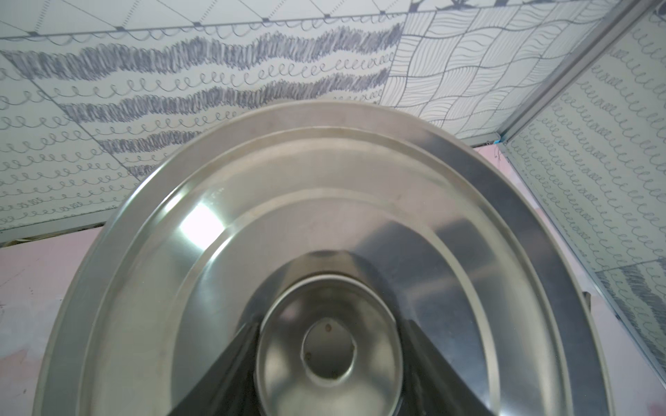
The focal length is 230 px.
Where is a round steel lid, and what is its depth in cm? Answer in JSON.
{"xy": [412, 211], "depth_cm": 13.2}
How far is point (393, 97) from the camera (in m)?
0.397
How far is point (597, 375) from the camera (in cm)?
10.4
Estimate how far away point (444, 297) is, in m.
0.117
